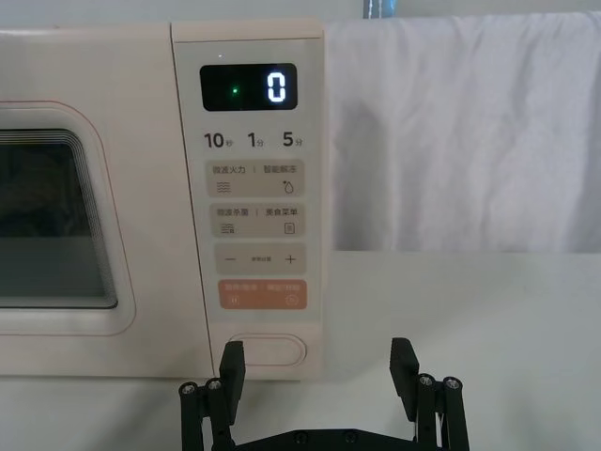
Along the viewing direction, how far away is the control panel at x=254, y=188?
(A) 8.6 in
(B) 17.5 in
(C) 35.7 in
A
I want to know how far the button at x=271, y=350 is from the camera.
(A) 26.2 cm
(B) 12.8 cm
A
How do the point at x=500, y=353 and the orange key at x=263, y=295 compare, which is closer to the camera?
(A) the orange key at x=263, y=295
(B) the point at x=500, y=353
A
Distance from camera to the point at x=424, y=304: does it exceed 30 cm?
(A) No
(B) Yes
B
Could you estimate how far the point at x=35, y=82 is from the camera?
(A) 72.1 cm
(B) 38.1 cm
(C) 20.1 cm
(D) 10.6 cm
C
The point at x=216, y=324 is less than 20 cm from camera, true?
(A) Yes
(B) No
B
